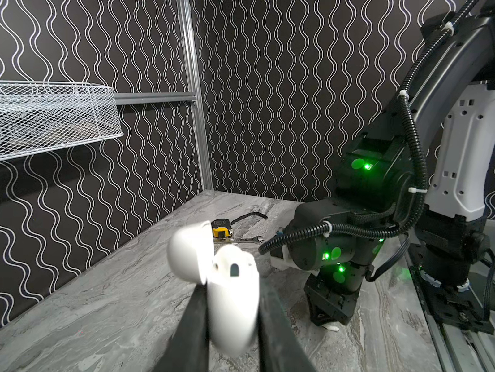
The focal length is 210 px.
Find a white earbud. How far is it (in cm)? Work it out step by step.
Location: (233, 276)
Endpoints: (207, 300), (258, 300)
Size in pixels = 258 - 207 = 51 px
Real size ≈ 1.7 cm
Distance from the camera = focal length * real size / size in pixels = 210 * 1.7 / 51 = 7.0 cm
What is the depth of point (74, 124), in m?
0.419
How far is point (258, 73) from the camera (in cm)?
76.7
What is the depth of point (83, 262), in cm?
57.4
